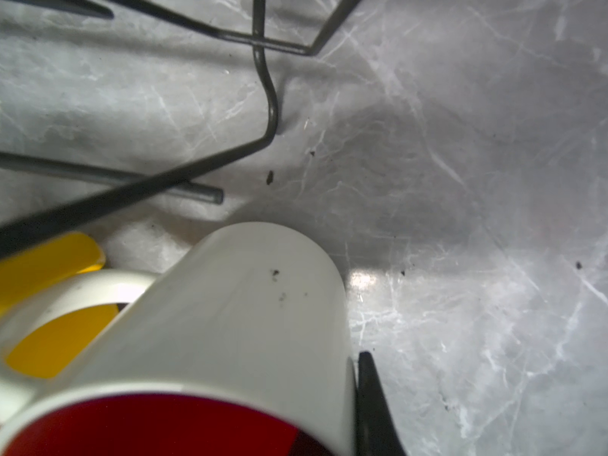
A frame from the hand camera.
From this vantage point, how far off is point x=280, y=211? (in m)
0.130 meters.

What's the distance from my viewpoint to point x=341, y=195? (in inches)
4.8 inches.

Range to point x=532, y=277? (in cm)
11.5 centimeters.

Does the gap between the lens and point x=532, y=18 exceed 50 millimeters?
Yes.

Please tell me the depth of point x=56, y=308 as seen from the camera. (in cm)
10.5 centimeters.

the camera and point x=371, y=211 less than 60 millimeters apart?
No.

